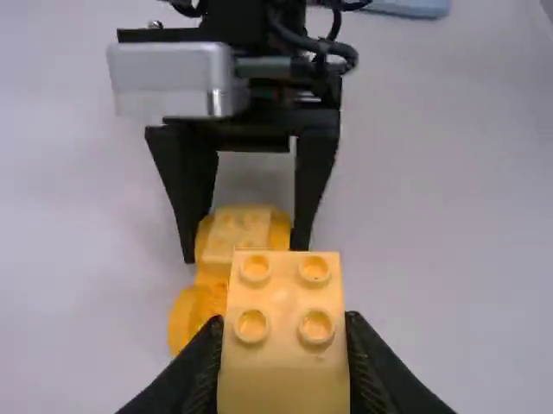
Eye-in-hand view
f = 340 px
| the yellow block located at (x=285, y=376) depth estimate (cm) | 8.0 |
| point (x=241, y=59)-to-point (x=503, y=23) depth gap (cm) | 28.7 |
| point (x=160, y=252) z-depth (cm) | 22.2 |
